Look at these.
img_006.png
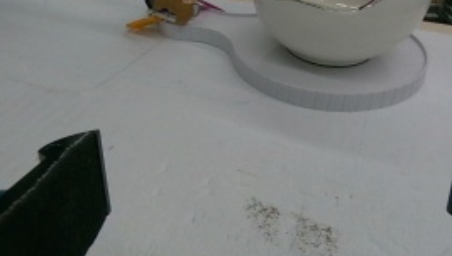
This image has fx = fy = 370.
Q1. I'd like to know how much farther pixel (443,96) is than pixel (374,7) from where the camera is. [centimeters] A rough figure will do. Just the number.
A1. 5

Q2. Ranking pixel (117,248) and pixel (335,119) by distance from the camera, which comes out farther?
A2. pixel (335,119)

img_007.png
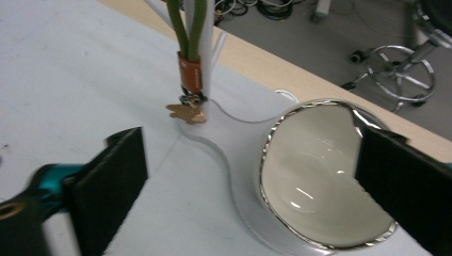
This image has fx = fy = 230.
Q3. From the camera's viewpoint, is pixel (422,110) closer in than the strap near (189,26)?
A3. no

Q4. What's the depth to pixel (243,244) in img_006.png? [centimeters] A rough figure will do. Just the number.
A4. 18

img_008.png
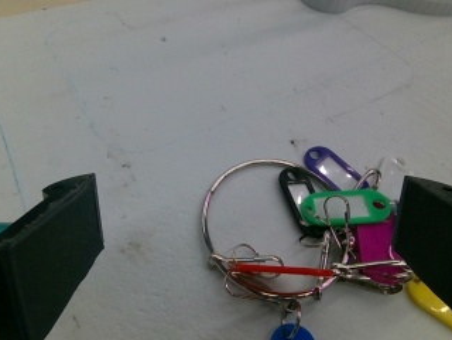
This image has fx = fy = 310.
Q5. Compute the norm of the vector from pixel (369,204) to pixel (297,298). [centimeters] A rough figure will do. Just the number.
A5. 7

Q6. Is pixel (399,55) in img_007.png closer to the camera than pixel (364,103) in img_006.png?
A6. no

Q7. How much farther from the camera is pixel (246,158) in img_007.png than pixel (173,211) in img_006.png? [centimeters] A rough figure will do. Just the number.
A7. 8

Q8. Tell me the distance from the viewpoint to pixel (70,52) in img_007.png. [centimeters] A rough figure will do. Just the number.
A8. 33

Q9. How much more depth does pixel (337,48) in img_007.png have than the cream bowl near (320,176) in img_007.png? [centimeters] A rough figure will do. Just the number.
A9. 100

